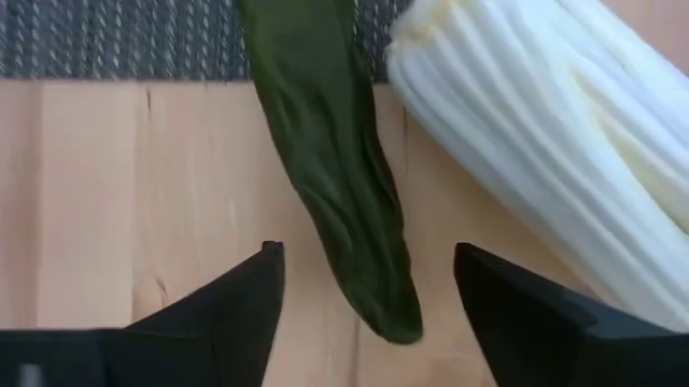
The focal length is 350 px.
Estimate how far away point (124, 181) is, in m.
0.139
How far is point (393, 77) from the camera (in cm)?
9.6
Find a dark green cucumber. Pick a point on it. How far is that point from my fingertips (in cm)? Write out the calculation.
Where the fingertips would meet: at (375, 256), depth ~ 10.9 cm
Dark green cucumber: at (327, 171), depth ~ 10.8 cm
Ahead = object depth - fingertip depth = 10.8 - 10.9 = -0.1 cm
Right of the fingertips ~ -1.5 cm
Down from the fingertips ~ -2.6 cm
Distance = sqrt(ahead**2 + right**2 + down**2) = sqrt((-0.1)**2 + (-1.5)**2 + (-2.6)**2) = 3.0 cm
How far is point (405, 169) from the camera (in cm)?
12.9
